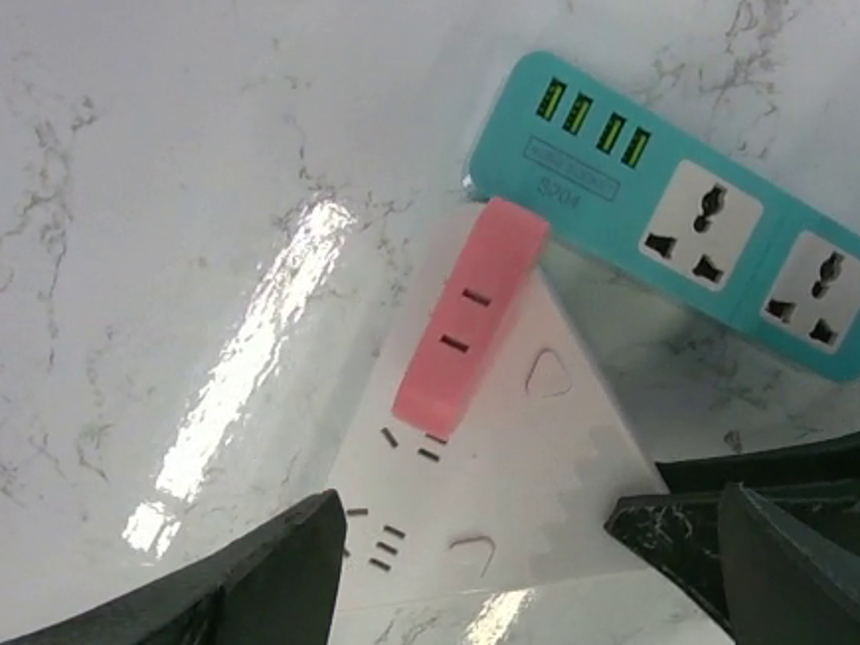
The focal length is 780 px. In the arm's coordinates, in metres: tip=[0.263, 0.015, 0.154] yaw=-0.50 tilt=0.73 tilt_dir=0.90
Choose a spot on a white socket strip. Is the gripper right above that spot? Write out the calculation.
White socket strip: pixel (497, 509)
Where the gripper would land: (484, 422)
Gap right in the picture ≈ 0.004 m
Gap up in the picture ≈ -0.028 m
Picture right, in the arm's axes = (cos(yaw), sin(yaw)) = (cos(-0.50), sin(-0.50)) = (0.878, -0.479)
Picture up, in the arm's axes = (-sin(yaw), cos(yaw)) = (0.479, 0.878)
Move = gap right × picture right + gap up × picture up = 0.004 × (0.878, -0.479) + (-0.028) × (0.479, 0.878) = (-0.010, -0.027) m
Goal = tip + move = (0.263, 0.015) + (-0.010, -0.027) = (0.253, -0.012) m
Distance to move = √((-0.010)² + (-0.027)²) = 0.029 m
Lined up (within 0.02 m)? 0.029 ≥ 0.02, so no
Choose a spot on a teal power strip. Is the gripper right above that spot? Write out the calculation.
Teal power strip: pixel (629, 188)
Where the gripper would land: (484, 422)
Gap right in the picture ≈ 0.051 m
Gap up in the picture ≈ 0.074 m
Picture right, in the arm's axes = (cos(yaw), sin(yaw)) = (cos(-0.50), sin(-0.50)) = (0.878, -0.479)
Picture up, in the arm's axes = (-sin(yaw), cos(yaw)) = (0.479, 0.878)
Move = gap right × picture right + gap up × picture up = 0.051 × (0.878, -0.479) + 0.074 × (0.479, 0.878) = (0.080, 0.041) m
Goal = tip + move = (0.263, 0.015) + (0.080, 0.041) = (0.343, 0.056) m
Distance to move = √(0.080² + 0.041²) = 0.090 m
Lined up (within 0.02 m)? 0.090 ≥ 0.02, so no
